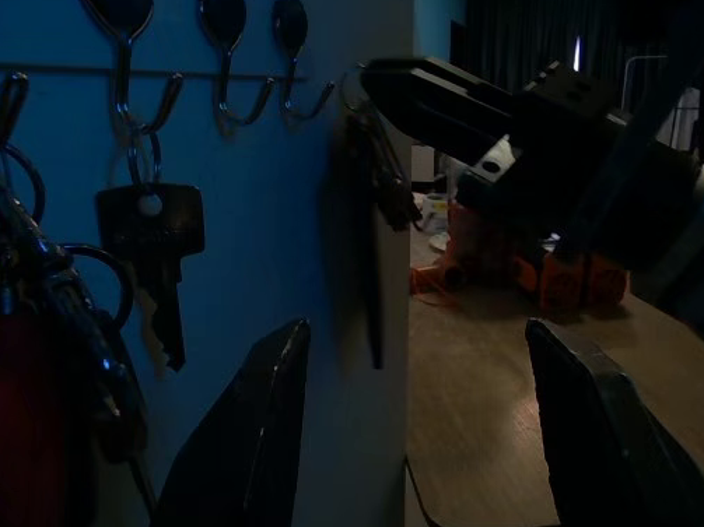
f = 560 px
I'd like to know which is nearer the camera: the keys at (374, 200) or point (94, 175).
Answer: Point (94, 175) is closer to the camera.
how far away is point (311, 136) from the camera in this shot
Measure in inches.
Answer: Its depth is about 9.1 inches.
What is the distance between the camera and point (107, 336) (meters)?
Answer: Roughly 0.104 meters from the viewpoint.
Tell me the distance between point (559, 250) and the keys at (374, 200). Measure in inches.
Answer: My estimate is 3.6 inches.
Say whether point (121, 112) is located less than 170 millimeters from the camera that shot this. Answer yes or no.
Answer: yes
